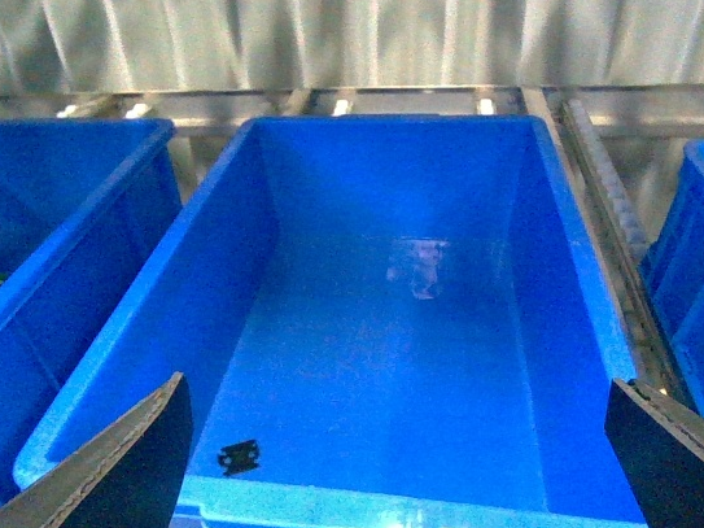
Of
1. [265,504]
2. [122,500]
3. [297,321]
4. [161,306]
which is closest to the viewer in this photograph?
[122,500]

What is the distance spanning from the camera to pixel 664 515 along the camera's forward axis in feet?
0.271

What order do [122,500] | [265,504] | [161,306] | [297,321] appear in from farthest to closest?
[297,321]
[161,306]
[265,504]
[122,500]

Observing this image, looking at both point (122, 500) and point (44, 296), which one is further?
point (44, 296)

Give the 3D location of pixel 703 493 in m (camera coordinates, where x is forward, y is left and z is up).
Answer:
(0.076, -0.053, -0.035)

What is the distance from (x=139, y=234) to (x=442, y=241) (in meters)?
0.391

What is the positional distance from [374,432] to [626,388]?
412mm

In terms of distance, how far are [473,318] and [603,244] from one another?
0.671 feet

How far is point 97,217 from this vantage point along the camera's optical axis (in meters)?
0.492

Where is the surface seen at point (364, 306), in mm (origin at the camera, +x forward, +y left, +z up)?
(627, -16, -52)

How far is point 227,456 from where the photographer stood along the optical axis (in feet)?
1.521

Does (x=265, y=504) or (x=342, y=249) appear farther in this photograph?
(x=342, y=249)

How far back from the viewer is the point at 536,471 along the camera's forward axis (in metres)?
0.442

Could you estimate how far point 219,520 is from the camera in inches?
9.64

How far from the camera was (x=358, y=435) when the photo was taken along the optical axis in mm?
483

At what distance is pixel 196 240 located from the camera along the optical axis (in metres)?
0.485

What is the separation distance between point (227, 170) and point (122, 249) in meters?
0.140

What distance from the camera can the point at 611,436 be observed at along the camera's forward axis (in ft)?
0.335

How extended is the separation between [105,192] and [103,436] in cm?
48.5

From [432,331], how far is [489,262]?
0.496 feet

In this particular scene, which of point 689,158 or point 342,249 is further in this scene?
point 342,249

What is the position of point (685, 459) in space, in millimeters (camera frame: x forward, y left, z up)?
(79, -52, -31)

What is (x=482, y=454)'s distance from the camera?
0.459 m
